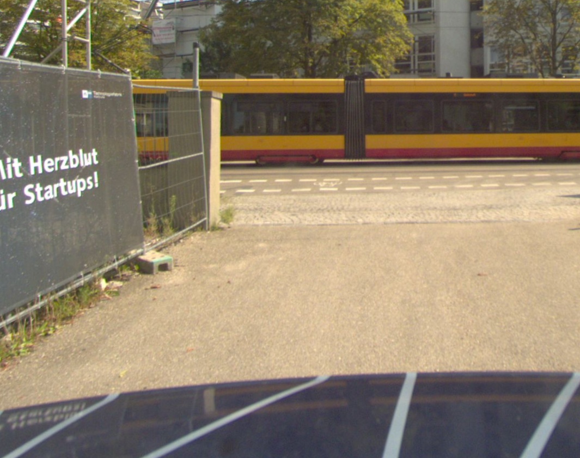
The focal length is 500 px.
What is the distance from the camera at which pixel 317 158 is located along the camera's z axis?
18.7m

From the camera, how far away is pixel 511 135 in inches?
681

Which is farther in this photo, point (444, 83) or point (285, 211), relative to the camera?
point (444, 83)

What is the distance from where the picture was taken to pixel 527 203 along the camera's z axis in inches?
373

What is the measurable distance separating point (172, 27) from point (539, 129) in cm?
3346

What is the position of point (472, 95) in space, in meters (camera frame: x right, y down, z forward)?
(6.93, -4.92, 17.30)

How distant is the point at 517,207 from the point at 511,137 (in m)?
9.66

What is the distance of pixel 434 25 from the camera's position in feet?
102

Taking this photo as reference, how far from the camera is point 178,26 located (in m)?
42.3

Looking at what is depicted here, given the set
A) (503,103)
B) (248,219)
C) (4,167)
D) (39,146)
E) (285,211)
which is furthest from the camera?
(503,103)

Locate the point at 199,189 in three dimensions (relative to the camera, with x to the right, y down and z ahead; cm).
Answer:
(-113, -57, 732)

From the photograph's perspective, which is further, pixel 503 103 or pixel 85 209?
pixel 503 103

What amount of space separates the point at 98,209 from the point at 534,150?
54.1 ft

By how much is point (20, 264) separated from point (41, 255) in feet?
0.67

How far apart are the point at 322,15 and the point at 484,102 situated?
999 cm

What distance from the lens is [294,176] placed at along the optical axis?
54.4 feet

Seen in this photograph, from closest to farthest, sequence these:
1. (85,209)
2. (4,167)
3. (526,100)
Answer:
(4,167), (85,209), (526,100)

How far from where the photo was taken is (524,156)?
17435mm

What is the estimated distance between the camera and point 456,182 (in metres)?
13.3

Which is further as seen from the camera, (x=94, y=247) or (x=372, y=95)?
(x=372, y=95)

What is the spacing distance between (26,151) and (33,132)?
17 centimetres

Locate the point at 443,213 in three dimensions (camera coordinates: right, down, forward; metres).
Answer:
(2.81, -0.23, 8.78)

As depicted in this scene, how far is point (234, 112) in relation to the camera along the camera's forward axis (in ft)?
62.0
